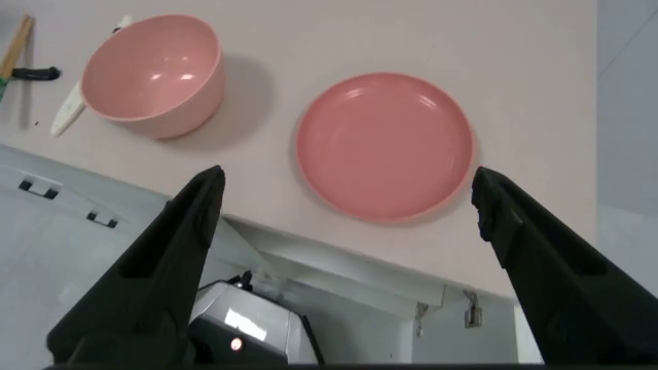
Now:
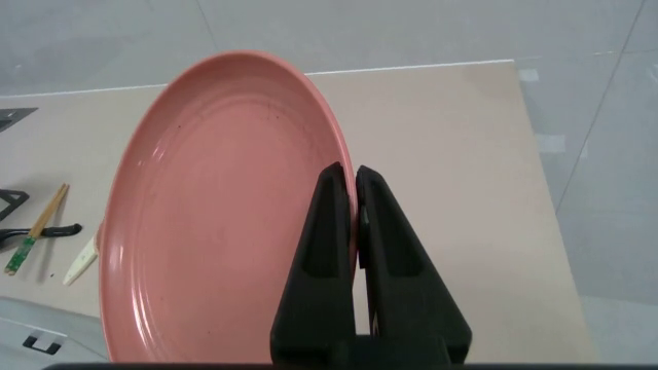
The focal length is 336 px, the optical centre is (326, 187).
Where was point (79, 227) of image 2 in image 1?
[57, 72]
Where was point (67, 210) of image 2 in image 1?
[37, 49]
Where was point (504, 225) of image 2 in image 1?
[538, 122]
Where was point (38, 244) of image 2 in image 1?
[12, 86]
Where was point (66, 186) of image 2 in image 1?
[30, 19]
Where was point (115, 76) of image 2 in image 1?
out of view
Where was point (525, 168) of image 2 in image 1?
[576, 60]
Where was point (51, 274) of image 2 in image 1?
[36, 122]
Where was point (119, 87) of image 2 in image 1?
out of view
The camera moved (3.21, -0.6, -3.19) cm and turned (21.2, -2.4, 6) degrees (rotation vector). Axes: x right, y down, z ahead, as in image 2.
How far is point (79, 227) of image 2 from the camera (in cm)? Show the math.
Same point in image 1: (57, 72)
Lens distortion: small
With the camera's turn undone = (57, 72) rotated by (-21.2, 2.4, -6) degrees = (86, 227)
Shift in x = 86 - 79 = 7 px, too small to triangulate
Estimated depth ≈ 51.1 cm
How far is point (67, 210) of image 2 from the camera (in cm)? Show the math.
Same point in image 1: (37, 49)
Lens distortion: small
With the camera's turn undone = (37, 49) rotated by (-21.2, 2.4, -6) degrees = (71, 209)
Shift in x = 71 - 67 = 4 px, too small to triangulate
Estimated depth ≈ 55.7 cm
